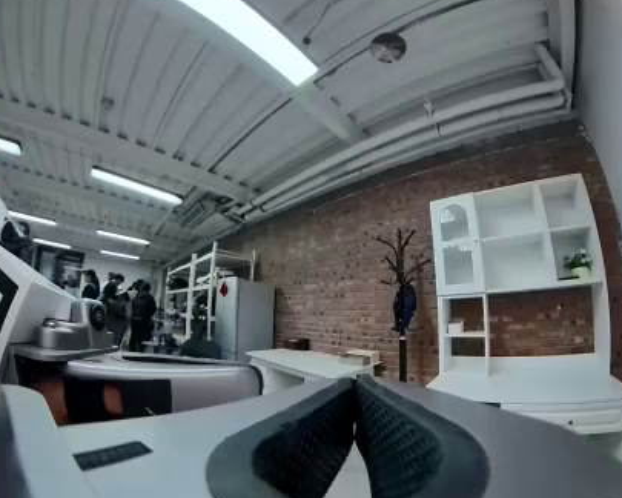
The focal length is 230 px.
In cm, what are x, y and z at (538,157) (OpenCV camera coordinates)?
(174.4, -76.4, 122.5)

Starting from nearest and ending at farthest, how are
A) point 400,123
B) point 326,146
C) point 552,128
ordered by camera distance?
point 552,128 → point 400,123 → point 326,146

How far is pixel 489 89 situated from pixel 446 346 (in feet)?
7.064

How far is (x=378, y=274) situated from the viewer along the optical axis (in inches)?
81.72

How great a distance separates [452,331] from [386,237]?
1077 mm

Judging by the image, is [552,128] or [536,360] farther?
[552,128]

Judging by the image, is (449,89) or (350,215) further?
(350,215)

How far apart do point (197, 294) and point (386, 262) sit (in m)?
3.030

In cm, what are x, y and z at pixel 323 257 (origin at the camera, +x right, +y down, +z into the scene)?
(13.8, 9.6, 263.5)

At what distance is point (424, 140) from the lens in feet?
5.684

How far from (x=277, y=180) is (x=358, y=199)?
139.3 centimetres

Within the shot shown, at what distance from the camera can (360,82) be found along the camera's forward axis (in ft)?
5.689

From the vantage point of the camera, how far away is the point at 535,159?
1239 millimetres

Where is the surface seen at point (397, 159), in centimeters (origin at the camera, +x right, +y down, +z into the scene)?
(79.9, -87.4, 203.0)

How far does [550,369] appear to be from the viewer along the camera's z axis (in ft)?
2.747

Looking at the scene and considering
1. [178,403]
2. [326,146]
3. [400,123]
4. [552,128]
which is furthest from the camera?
[326,146]

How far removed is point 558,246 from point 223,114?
3101mm

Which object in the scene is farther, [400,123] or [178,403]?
[400,123]

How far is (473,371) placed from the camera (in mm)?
1143

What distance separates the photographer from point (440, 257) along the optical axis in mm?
1385

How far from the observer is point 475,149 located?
1.634 metres

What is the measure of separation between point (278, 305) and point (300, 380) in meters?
1.364

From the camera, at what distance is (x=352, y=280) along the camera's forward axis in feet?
7.466
